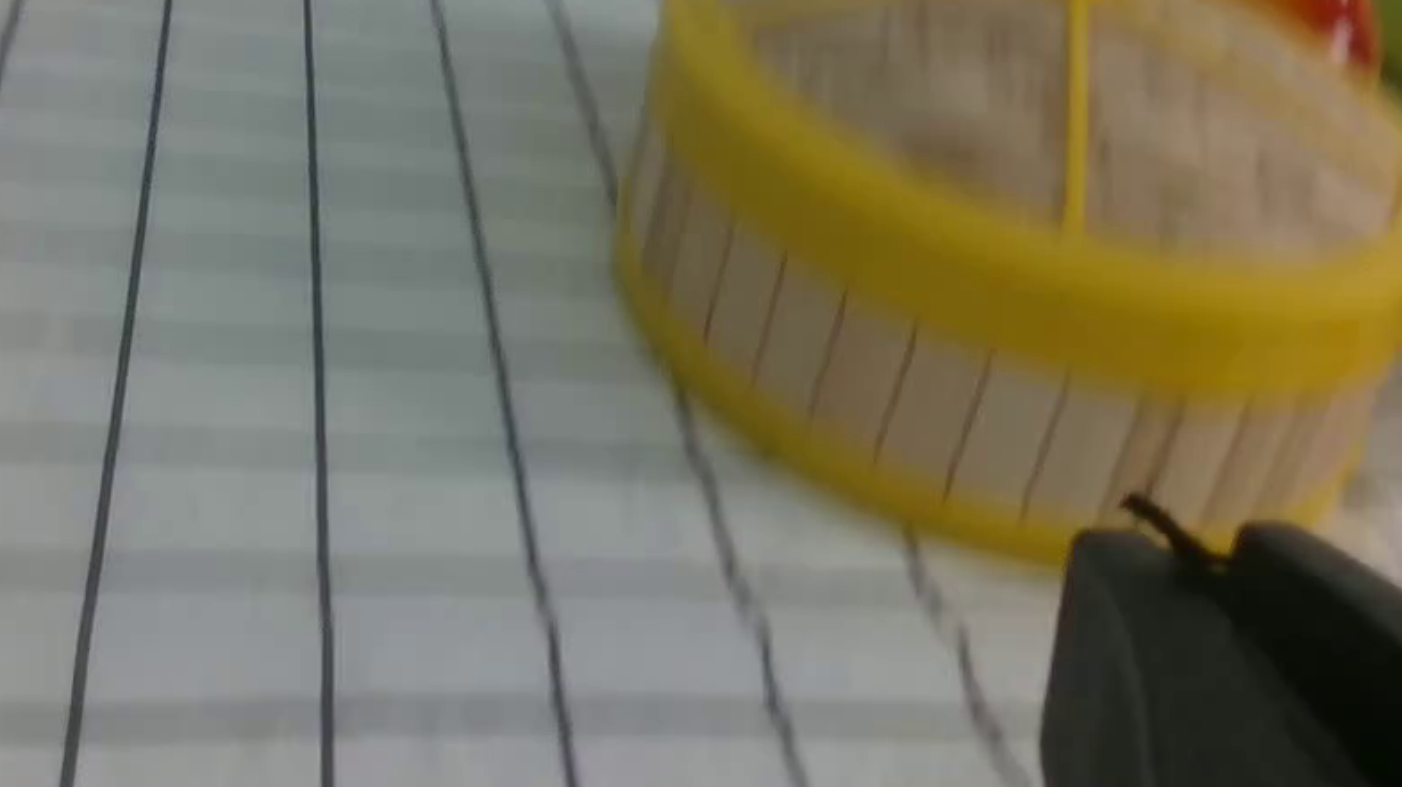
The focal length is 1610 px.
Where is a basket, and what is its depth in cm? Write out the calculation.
Position in the image: (934, 400)
Opposite edges: (649, 77), (1375, 390)
Span in pixels = √((1375 - 649)² + (390 - 77)²) = 791 px
Physical span ≈ 20.3 cm
Distance = focal length × physical span / span in pixels = 1610 × 20.3 / 791 = 41.3 cm
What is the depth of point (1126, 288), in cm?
36.9
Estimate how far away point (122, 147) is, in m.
0.49
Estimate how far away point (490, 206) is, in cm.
50.5
